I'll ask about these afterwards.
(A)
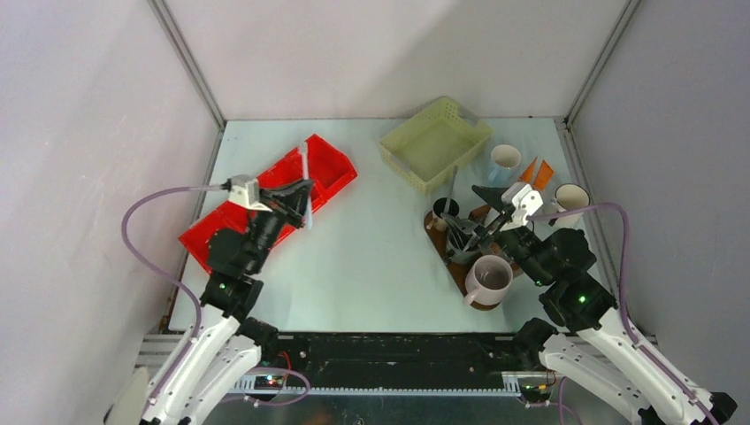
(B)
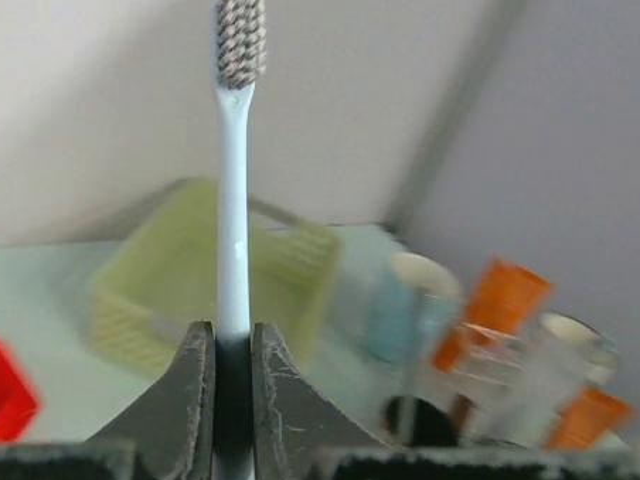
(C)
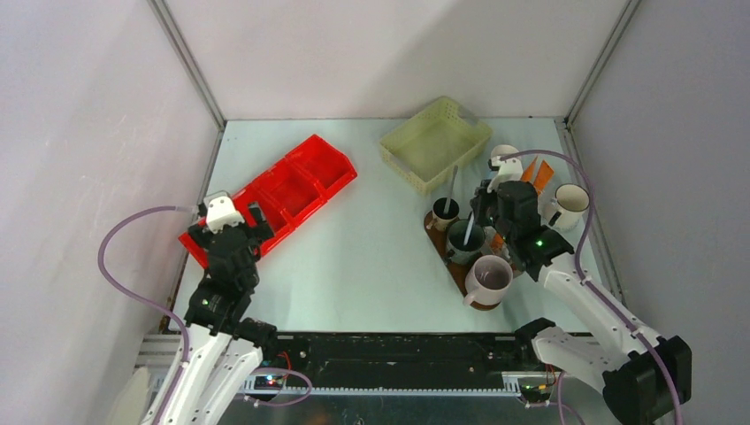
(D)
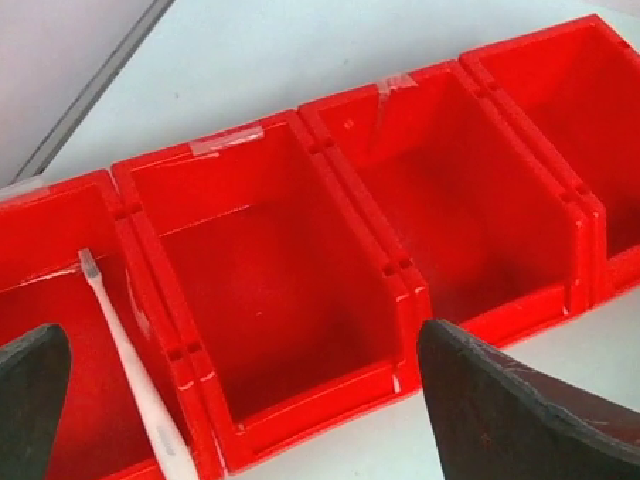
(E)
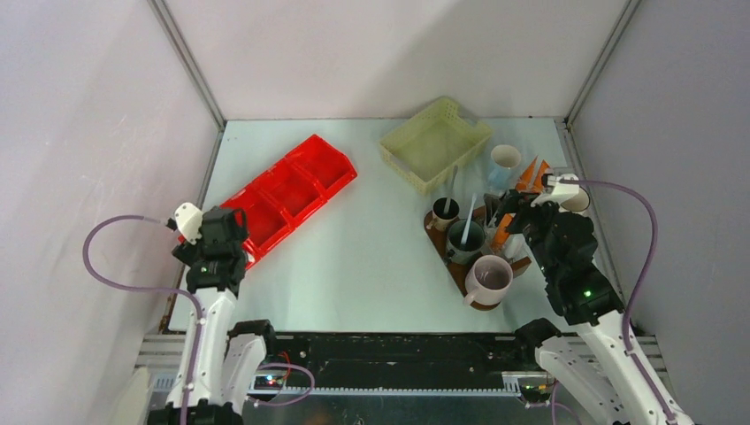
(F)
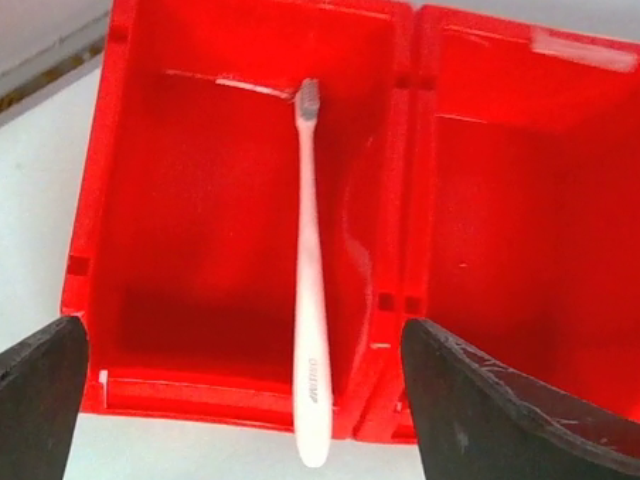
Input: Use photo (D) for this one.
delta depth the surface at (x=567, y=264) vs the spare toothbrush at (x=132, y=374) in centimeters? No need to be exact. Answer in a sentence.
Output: The surface at (x=567, y=264) is farther by 7 cm.
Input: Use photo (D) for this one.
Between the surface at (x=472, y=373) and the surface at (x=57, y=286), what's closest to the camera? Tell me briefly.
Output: Going with the surface at (x=472, y=373).
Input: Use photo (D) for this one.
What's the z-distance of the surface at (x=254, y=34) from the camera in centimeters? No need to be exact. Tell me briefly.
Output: About 54 cm from the camera.
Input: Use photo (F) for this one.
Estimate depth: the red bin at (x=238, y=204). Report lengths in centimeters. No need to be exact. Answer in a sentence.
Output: It's 30 cm away.
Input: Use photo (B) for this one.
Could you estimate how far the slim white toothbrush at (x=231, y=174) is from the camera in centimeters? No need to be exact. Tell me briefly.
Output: 13 cm from the camera.
